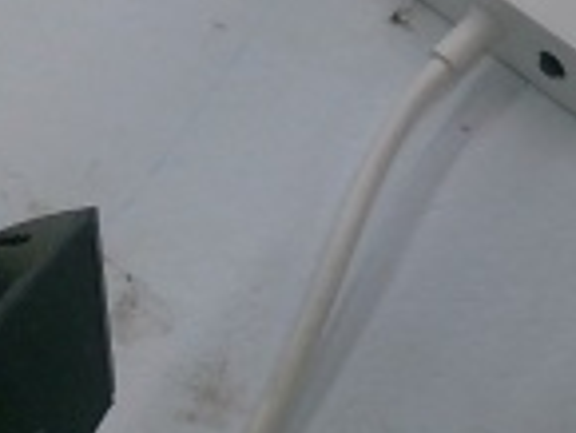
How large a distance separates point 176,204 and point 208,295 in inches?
1.24

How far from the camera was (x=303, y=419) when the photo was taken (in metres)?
0.220

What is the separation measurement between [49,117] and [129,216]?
49mm

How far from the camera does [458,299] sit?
8.77 inches

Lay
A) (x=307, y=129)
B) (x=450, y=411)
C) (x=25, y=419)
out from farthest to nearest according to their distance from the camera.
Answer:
1. (x=307, y=129)
2. (x=450, y=411)
3. (x=25, y=419)

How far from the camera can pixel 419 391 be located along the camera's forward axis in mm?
215

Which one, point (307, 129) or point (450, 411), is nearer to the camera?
point (450, 411)

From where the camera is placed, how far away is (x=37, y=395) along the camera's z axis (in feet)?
0.293

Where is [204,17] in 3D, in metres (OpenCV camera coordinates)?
(-0.026, -0.064, 0.284)

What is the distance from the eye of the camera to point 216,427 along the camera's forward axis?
0.738ft

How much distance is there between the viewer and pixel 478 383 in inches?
8.37

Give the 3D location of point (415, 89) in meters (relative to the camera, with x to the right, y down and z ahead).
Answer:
(0.035, -0.035, 0.237)

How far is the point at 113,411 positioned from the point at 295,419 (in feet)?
0.167

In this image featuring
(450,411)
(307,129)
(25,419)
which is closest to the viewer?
(25,419)

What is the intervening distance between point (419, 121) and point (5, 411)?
0.183 metres

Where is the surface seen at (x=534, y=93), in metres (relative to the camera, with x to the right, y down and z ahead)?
(0.070, -0.035, 0.242)

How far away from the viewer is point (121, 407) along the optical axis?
0.234m

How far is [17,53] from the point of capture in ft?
0.975

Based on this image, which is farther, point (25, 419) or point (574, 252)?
point (574, 252)

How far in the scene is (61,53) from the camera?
0.292m

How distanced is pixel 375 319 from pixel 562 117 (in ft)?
0.253

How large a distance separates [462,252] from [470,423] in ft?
0.150
